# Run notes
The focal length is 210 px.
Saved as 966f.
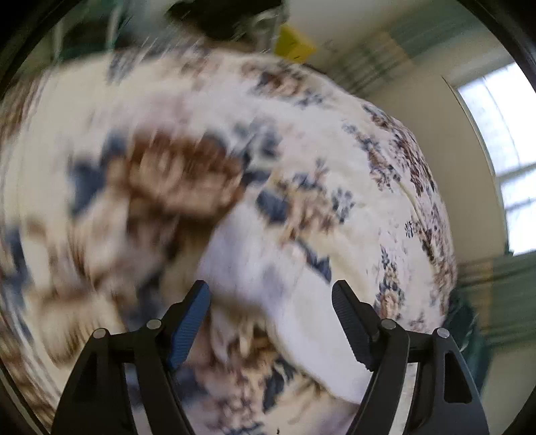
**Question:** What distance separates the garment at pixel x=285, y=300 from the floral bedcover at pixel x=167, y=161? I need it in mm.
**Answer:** 186 millimeters

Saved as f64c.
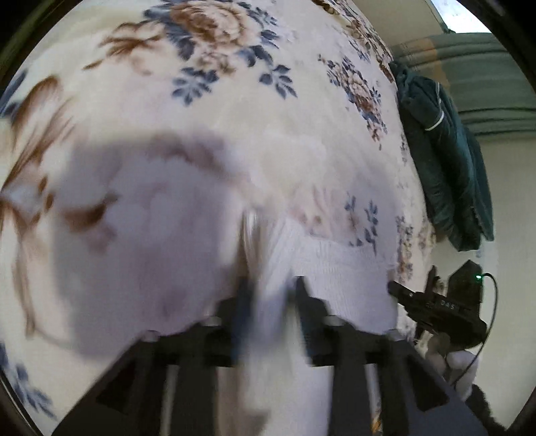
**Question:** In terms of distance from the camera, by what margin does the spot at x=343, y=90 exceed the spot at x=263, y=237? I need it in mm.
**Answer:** 103 millimeters

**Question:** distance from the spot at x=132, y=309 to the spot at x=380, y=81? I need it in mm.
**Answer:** 681 millimeters

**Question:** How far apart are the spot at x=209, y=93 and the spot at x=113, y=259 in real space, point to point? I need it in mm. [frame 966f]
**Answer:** 232 millimeters

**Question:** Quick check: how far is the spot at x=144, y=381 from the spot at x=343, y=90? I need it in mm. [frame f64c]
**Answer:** 377 millimeters

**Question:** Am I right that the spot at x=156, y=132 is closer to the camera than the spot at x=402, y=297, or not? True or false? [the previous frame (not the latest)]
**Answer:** true

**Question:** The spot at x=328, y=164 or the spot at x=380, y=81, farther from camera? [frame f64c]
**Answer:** the spot at x=380, y=81

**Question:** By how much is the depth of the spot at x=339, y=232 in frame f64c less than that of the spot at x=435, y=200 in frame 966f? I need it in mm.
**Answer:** 603 millimeters

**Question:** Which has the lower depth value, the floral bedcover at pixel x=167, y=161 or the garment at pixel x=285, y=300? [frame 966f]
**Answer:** the floral bedcover

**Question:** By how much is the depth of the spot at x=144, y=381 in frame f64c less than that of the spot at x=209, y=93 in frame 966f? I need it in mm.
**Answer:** 182 millimeters

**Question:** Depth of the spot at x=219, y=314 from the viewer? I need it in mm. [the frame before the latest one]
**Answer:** 168 millimeters

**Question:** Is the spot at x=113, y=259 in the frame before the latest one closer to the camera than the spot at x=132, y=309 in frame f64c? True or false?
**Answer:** false

